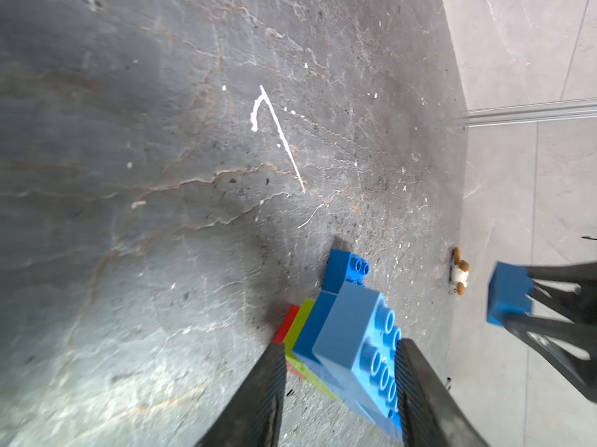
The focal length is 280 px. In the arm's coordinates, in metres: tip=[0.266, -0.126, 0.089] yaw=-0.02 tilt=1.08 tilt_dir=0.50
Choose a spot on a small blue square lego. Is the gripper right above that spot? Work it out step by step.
Small blue square lego: at (510, 282)
Going straight down, the gripper lands at: (207, 312)
Offset right in the picture ≈ 0.150 m
Offset up in the picture ≈ -0.004 m
Picture right, in the arm's axes = (cos(yaw), sin(yaw)) = (cos(-0.02), sin(-0.02)) = (1.000, -0.020)
Picture up, in the arm's axes = (-sin(yaw), cos(yaw)) = (0.020, 1.000)
Move = offset right × picture right + offset up × picture up = 0.150 × (1.000, -0.020) + (-0.004) × (0.020, 1.000) = (0.150, -0.007) m
Target = tip + move = (0.266, -0.126) + (0.150, -0.007) = (0.416, -0.133) m
Length of the move = √(0.150² + (-0.007)²) = 0.150 m
Lined up (within 0.02 m)? 0.150 ≥ 0.02, so no
